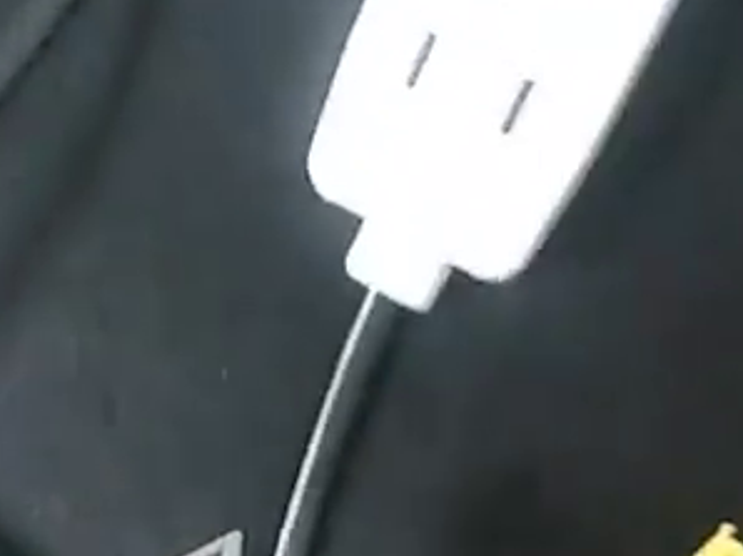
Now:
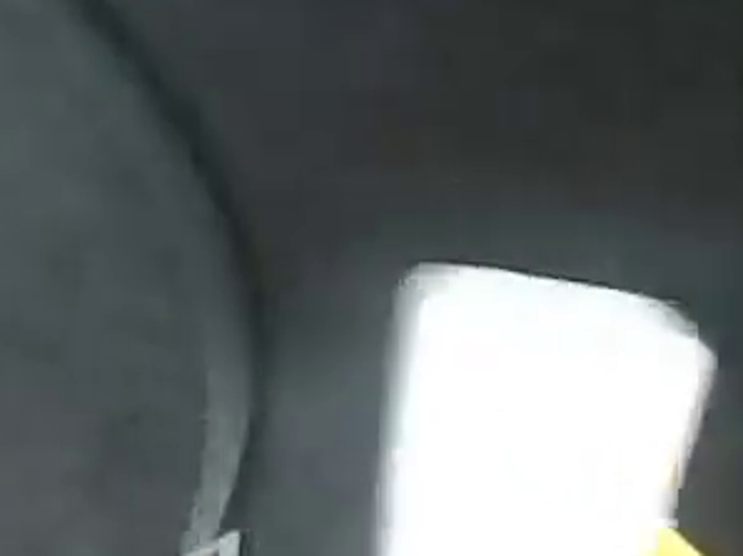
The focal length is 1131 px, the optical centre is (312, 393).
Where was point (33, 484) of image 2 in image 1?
out of view
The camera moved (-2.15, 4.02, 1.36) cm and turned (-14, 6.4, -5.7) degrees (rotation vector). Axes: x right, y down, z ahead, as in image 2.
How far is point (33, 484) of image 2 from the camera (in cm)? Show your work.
Match in image 1: out of view, so can't triangulate
Depth ≈ 15.6 cm
